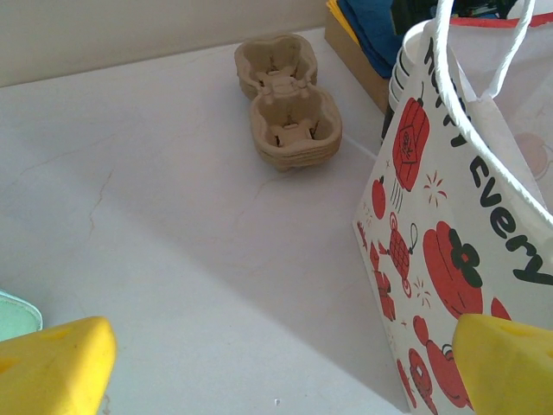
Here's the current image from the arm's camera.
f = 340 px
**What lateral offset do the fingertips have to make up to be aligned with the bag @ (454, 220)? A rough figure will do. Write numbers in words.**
right by nine centimetres

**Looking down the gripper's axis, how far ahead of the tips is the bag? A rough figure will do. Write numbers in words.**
nine centimetres

